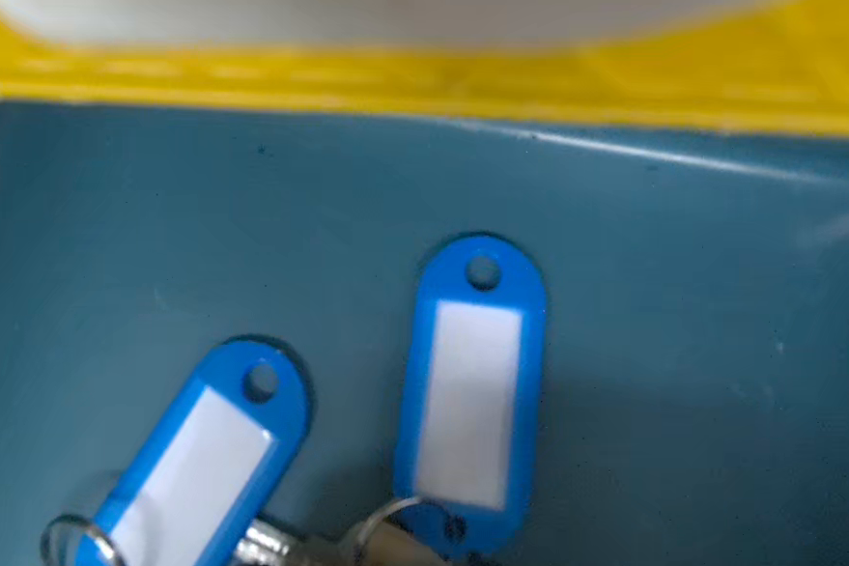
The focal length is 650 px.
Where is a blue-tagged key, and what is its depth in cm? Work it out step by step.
Location: (476, 344)
Opposite edges: (404, 389), (537, 402)
Size in pixels = sqrt((537 - 404)**2 + (402 - 389)**2) = 134 px
Real size ~ 2.3 cm
Depth = focal length * real size / size in pixels = 650 * 2.3 / 134 = 11.2 cm
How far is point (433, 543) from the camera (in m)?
0.108
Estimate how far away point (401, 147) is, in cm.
12.8
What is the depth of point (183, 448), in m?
0.114
